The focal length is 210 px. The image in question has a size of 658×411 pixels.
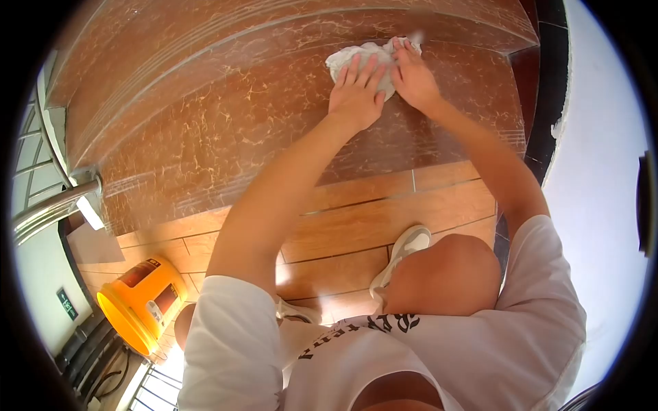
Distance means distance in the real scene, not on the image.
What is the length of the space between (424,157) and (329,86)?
264 mm

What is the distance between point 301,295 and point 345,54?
2.585ft

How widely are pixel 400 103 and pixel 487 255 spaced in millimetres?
356

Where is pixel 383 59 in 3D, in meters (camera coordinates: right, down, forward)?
(0.108, -0.314, 0.367)

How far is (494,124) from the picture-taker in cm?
41.6

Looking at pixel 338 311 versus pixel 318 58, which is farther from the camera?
pixel 338 311

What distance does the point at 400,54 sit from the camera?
32.9 cm

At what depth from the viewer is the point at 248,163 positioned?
44.0 cm

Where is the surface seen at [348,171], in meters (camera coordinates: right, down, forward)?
(0.033, -0.072, 0.447)

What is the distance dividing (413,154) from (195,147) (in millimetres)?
521

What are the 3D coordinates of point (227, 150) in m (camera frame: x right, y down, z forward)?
(-0.245, -0.125, 0.430)

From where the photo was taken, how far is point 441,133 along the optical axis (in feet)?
1.386

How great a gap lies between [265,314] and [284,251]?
522 mm

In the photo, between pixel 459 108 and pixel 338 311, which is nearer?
pixel 459 108

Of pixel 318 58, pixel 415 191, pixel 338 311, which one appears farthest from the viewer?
pixel 338 311

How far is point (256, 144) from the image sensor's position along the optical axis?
42.7cm

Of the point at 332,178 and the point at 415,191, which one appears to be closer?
the point at 332,178

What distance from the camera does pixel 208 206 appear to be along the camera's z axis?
46.7 cm

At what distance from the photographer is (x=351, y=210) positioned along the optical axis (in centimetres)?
63.8

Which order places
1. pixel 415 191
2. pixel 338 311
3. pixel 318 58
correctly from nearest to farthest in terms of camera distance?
pixel 318 58, pixel 415 191, pixel 338 311

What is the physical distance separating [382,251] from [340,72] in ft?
1.784

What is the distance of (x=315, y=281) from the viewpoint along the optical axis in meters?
0.718

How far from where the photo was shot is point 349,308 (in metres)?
0.744
